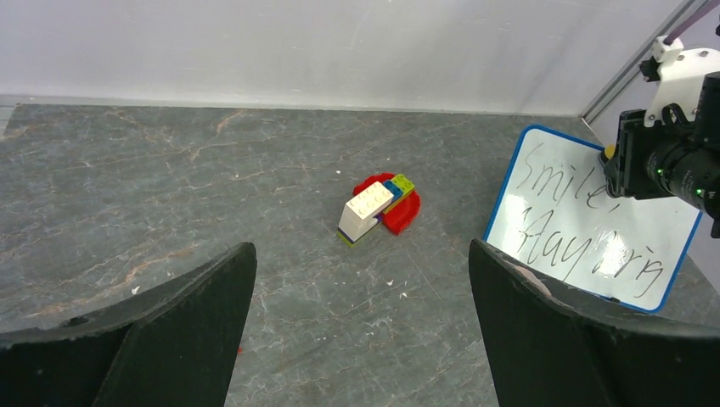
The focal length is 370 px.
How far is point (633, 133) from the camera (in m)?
0.386
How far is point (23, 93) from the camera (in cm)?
55.7
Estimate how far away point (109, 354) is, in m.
0.063
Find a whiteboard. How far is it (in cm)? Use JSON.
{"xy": [606, 243], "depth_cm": 54.4}
